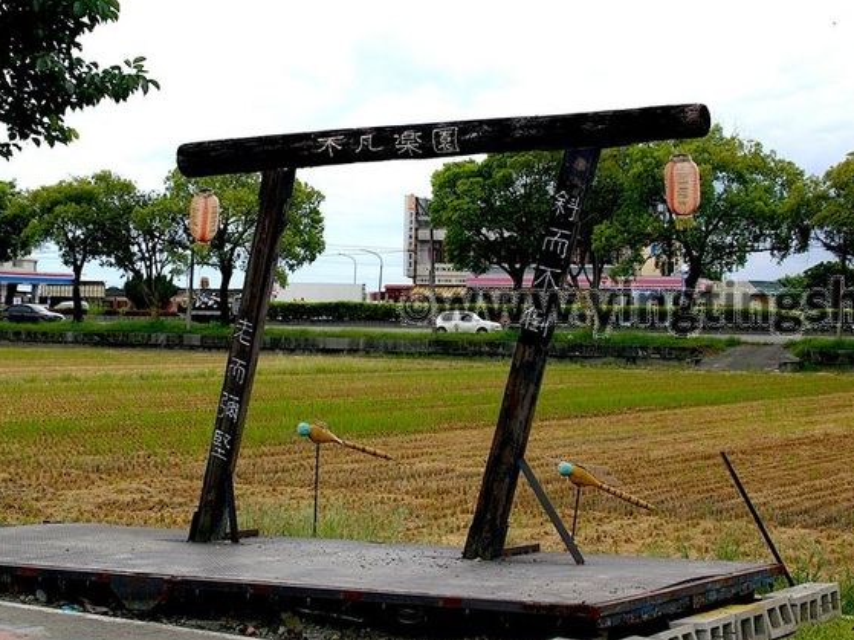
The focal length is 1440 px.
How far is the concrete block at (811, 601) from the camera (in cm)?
853.1
